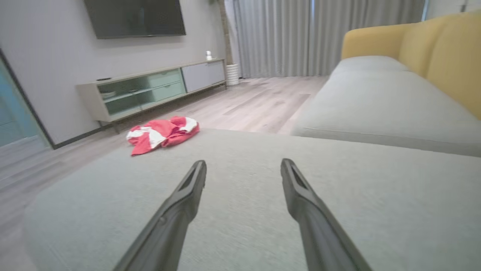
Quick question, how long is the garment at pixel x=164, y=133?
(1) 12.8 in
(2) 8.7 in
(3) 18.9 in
(2)
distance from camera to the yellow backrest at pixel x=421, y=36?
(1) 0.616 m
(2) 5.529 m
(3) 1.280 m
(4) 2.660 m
(3)
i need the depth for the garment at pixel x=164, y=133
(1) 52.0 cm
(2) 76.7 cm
(1)
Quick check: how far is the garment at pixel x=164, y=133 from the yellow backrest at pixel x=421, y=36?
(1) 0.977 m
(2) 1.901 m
(2)
